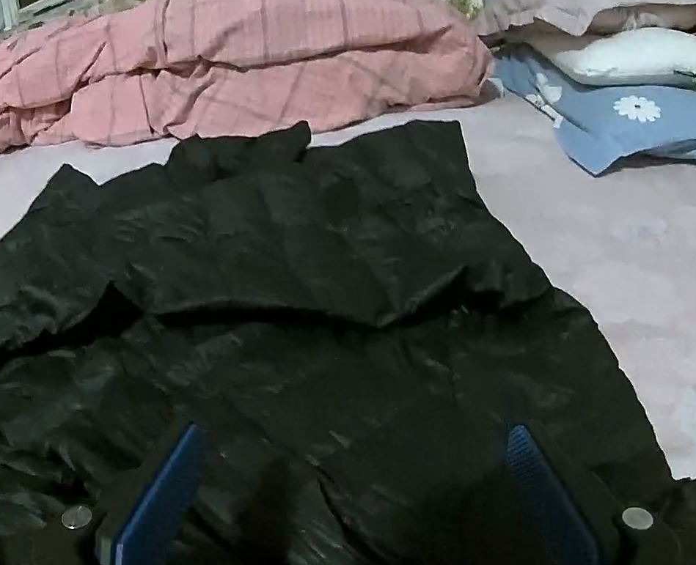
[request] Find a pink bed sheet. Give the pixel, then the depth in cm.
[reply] <651, 264>, 31 cm
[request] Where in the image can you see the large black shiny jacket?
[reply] <300, 308>
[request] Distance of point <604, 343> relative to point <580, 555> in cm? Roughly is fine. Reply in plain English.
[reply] 19 cm
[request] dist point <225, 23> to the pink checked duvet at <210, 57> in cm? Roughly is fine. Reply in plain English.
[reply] Somewhere around 6 cm.
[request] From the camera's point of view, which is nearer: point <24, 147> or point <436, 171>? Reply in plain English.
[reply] Going with point <436, 171>.
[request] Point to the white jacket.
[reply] This photo doesn't show any white jacket.
